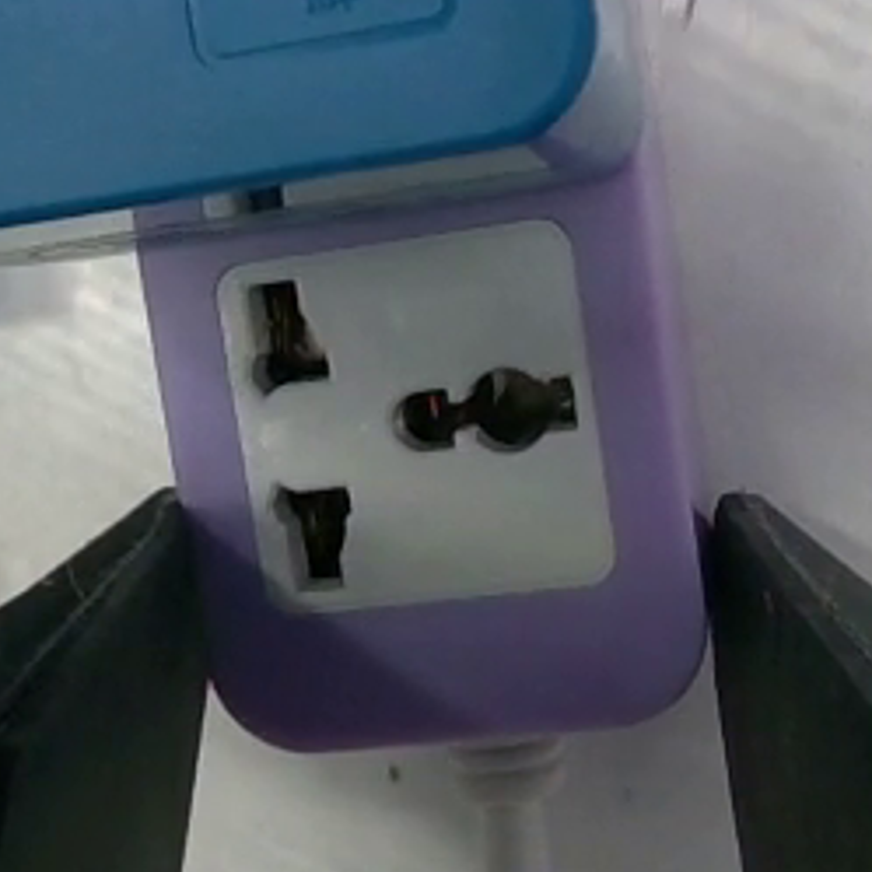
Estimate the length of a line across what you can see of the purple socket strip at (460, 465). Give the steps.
Actual size ≈ 4.8 cm
Endpoints: (189, 511), (686, 428)
Size in the image = √((686 - 189)² + (511 - 428)²) = 504 px
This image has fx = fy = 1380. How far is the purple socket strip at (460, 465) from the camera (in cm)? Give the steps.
Depth = focal length · actual size / size in the image = 1380 · 4.8 / 504 = 13.1 cm
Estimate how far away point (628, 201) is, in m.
0.13
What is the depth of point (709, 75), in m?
0.15
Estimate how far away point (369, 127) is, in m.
0.08
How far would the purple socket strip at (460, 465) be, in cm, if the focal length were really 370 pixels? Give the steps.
Depth = focal length · actual size / size in the image = 370 · 4.8 / 504 = 3.5 cm
